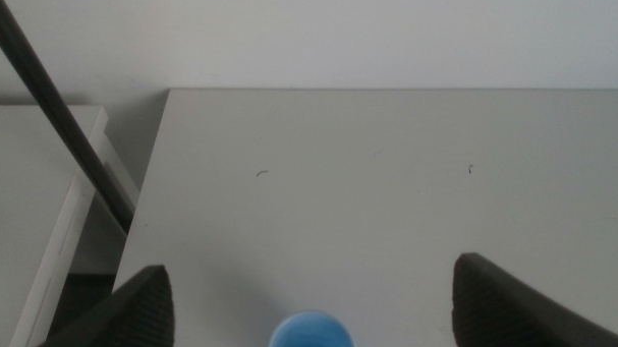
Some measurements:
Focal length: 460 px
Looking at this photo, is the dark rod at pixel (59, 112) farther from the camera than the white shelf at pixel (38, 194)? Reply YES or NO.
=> NO.
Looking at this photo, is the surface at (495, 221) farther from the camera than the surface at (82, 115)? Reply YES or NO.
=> NO.
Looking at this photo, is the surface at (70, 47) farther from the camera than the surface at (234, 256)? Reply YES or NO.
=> YES.
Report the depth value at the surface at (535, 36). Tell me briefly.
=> Close to 22.6 in.
